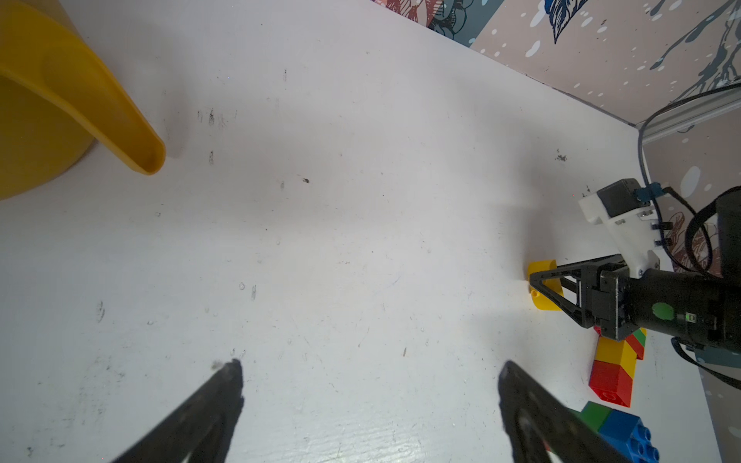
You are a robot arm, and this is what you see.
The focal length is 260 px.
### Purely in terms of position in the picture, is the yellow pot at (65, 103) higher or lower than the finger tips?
higher

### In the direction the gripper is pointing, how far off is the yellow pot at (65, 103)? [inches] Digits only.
2.5

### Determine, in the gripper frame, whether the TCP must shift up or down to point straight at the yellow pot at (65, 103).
up

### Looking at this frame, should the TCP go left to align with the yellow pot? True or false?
true

